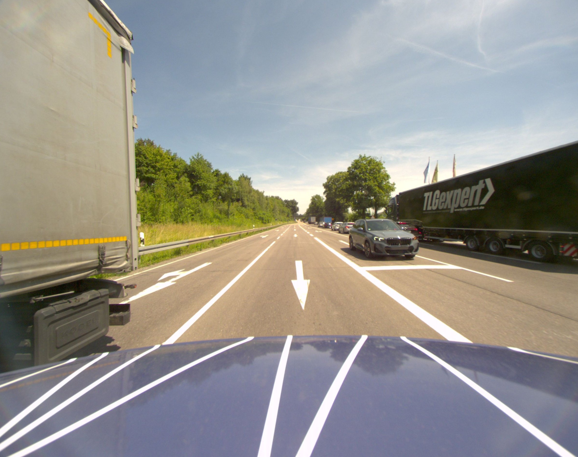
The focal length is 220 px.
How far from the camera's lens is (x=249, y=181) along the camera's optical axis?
246 ft

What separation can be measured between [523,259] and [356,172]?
141ft

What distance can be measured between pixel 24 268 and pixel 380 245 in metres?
8.38

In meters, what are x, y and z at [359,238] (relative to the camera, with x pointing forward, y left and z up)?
(9.83, -3.15, -0.43)

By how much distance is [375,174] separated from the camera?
49.5m

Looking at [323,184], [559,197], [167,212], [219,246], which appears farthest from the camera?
[323,184]

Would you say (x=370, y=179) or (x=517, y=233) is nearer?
(x=517, y=233)

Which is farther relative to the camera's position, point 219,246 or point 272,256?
point 219,246

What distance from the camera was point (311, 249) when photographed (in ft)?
44.2

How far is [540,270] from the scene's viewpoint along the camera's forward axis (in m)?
7.11

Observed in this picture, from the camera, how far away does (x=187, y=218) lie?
1347 inches

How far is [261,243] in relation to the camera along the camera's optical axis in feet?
60.5

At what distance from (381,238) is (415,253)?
129cm

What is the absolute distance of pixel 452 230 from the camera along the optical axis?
12.6m

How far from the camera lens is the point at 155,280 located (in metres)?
6.90

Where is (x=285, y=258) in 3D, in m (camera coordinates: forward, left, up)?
(10.34, 0.16, -1.40)

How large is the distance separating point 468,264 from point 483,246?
12.3 ft

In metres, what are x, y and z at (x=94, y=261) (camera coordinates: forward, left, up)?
(2.23, 1.96, -0.33)

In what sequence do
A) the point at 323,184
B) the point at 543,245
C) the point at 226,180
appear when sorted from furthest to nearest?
the point at 323,184 → the point at 226,180 → the point at 543,245

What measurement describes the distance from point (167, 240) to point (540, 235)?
18.8 metres

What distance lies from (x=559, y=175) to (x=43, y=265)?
12.5 meters

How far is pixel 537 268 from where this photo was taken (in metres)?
7.53

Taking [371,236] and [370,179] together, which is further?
[370,179]
